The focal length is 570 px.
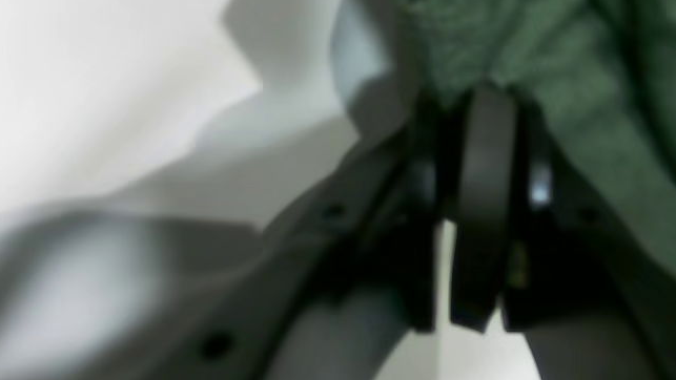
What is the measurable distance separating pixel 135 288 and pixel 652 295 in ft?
0.291

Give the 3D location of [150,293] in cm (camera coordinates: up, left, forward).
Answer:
(-1.9, 3.3, 11.6)

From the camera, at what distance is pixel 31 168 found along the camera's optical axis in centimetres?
10.1

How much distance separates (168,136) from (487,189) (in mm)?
56

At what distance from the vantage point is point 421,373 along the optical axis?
0.479 ft

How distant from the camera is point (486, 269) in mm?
93

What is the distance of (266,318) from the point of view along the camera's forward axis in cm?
7.0

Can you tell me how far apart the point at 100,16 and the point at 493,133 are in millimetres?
65

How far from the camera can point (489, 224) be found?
0.090m

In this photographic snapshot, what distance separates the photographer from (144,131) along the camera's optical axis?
4.18 inches

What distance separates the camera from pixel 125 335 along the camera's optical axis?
116 millimetres

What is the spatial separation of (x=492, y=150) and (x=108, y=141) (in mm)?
63

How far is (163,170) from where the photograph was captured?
109mm

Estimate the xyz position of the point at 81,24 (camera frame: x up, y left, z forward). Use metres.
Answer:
(0.026, 0.038, 0.098)

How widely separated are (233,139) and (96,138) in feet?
0.072

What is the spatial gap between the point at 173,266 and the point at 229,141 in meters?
0.025

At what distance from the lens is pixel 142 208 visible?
110 millimetres

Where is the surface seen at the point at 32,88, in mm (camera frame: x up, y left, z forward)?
(16, 45, 98)
